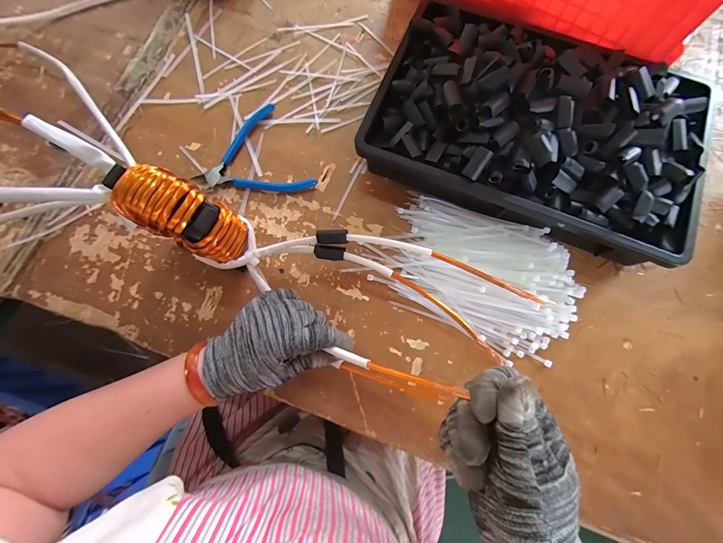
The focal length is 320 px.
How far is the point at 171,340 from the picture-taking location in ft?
1.205

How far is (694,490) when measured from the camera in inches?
12.94

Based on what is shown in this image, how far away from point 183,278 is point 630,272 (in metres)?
0.534

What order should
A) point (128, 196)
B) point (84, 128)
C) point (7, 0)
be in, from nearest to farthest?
point (128, 196), point (84, 128), point (7, 0)

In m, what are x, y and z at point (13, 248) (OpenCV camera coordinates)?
(-0.412, -0.027, 0.384)

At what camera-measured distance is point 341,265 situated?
0.394m

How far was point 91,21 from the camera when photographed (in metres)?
0.480

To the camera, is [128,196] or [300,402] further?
[300,402]

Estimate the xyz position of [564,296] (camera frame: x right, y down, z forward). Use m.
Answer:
(0.224, 0.027, 0.357)

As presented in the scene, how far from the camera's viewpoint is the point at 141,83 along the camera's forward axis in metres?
0.452

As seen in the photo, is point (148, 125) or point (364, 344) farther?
point (148, 125)

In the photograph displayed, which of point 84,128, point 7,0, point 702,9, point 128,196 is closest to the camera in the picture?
point 128,196

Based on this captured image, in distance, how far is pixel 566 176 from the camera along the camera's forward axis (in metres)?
0.341

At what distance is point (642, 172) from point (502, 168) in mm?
142

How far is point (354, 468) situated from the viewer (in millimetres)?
450

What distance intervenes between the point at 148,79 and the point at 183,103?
6.4 cm

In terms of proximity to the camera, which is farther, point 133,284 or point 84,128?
point 84,128

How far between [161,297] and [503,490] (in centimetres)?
38.3

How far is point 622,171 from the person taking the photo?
340mm

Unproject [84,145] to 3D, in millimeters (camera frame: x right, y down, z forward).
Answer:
(-261, -118, 305)

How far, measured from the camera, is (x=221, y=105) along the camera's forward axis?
0.443 m

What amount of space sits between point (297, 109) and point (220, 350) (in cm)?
33.2

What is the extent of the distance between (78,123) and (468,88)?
51.0 centimetres
